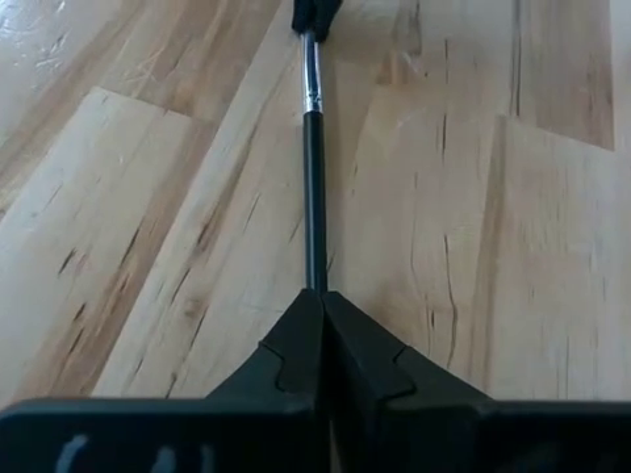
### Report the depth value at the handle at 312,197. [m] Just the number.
0.114

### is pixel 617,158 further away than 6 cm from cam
yes

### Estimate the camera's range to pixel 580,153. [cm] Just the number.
14.0

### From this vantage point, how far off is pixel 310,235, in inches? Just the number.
4.4

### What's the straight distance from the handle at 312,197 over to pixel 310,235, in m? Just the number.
0.011

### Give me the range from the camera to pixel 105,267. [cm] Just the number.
10.2

